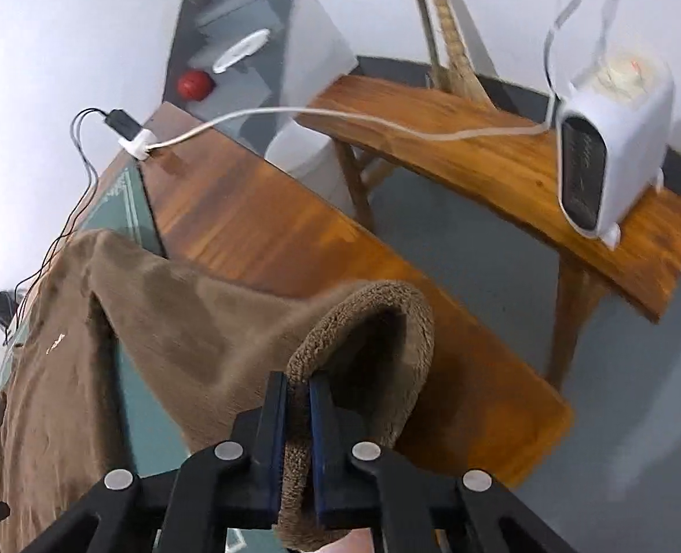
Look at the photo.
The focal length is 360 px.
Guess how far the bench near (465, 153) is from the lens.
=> About 61.2 centimeters.
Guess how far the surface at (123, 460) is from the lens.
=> About 24.7 centimeters.
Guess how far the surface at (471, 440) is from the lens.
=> About 15.0 centimeters.
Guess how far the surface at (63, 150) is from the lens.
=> About 151.2 centimeters.
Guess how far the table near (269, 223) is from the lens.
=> About 30.0 centimeters.
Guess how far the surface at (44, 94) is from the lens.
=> About 127.5 centimeters.
